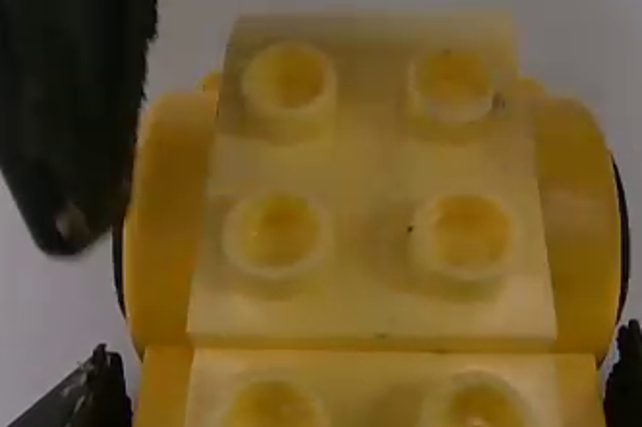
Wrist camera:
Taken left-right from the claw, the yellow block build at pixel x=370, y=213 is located 2mm right.
